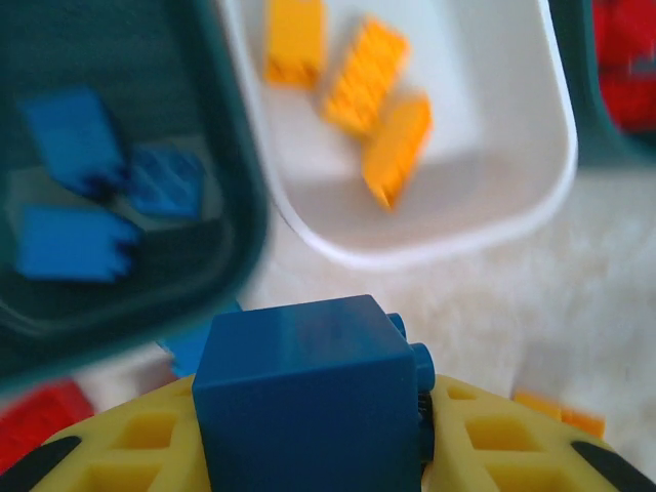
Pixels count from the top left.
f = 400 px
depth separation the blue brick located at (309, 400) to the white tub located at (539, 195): 14 cm
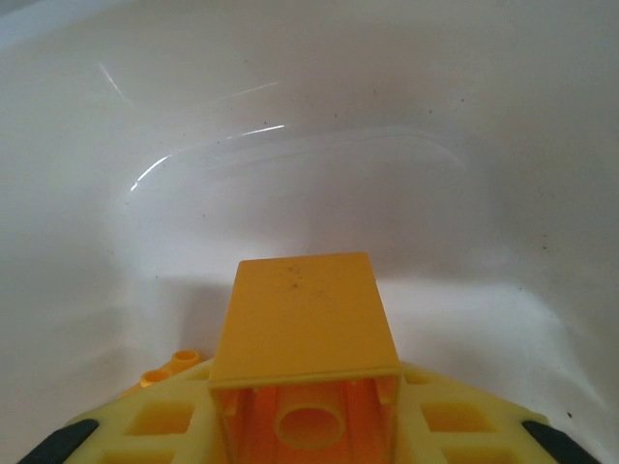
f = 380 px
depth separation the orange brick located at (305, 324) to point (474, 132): 4 cm
